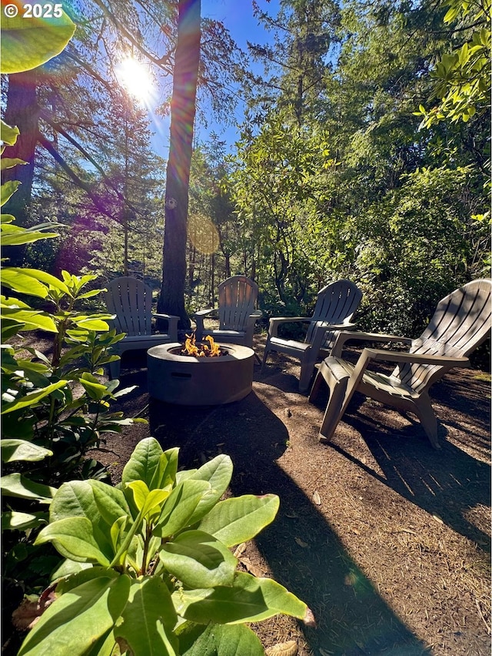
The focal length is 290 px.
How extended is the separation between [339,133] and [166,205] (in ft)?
20.2

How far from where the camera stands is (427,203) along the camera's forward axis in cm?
483

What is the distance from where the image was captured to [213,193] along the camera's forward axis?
10.7 meters

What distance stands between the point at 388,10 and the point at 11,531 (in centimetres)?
1010

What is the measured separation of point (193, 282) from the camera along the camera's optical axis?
14094 mm

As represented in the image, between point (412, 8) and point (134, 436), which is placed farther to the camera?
point (412, 8)

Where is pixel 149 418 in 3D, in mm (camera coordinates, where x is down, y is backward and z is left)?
(777, -2461, 829)

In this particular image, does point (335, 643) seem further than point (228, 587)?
Yes

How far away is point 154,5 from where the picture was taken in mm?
5039

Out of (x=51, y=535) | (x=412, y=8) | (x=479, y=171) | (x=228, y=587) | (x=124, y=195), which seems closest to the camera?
(x=51, y=535)

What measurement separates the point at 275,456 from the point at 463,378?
3399 mm

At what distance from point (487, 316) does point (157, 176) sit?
1006 centimetres

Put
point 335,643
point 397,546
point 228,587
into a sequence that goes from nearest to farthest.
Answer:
point 228,587 < point 335,643 < point 397,546

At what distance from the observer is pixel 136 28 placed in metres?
5.23

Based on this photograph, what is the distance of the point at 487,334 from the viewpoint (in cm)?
210

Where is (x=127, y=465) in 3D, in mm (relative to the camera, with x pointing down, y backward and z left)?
(273, -569, 235)

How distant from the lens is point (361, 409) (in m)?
2.83

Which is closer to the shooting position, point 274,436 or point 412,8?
point 274,436

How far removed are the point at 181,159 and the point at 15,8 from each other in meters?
5.35

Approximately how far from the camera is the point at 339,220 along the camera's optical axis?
18.5 feet

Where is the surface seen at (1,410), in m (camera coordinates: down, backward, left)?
(0.14, -0.50, 0.43)

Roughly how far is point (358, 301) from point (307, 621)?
3.74 m

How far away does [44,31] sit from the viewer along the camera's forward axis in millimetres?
425
